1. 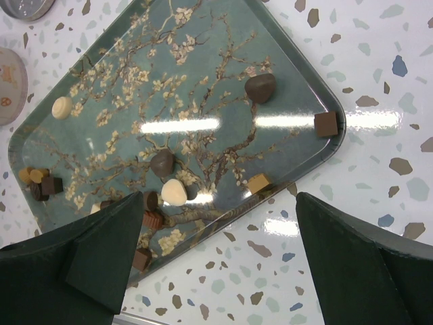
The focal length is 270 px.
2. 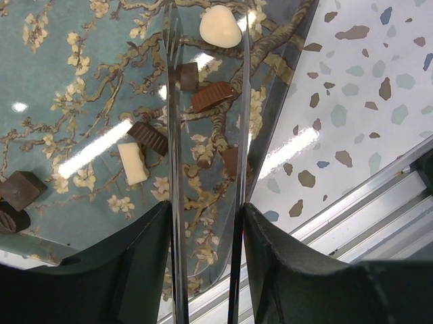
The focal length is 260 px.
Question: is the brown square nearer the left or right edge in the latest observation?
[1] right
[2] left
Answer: [2]

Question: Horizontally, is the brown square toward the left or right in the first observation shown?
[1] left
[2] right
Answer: [2]

